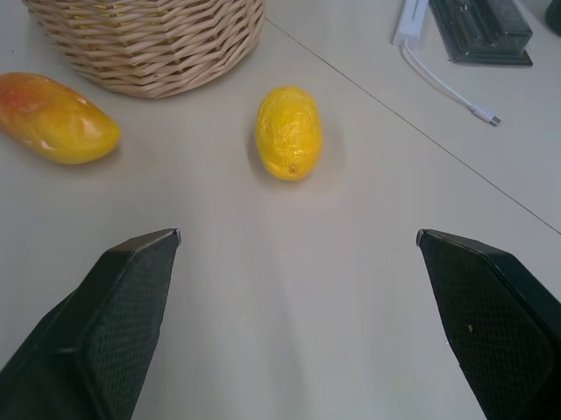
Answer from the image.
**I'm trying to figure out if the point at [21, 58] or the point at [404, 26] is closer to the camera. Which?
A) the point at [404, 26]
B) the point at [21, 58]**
B

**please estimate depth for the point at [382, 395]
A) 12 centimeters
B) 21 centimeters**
B

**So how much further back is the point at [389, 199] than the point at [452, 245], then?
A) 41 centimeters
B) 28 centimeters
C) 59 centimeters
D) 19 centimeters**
D

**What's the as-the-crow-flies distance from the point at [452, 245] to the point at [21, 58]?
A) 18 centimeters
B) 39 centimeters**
B

